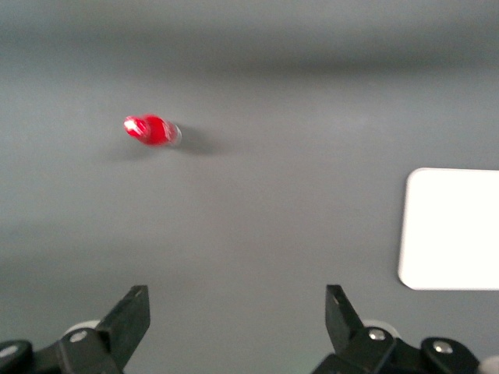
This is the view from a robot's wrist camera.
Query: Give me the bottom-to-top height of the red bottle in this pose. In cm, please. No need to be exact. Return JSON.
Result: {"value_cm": 17}
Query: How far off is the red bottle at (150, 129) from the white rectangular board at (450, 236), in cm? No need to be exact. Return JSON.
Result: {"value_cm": 65}
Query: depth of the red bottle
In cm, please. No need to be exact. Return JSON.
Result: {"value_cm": 46}
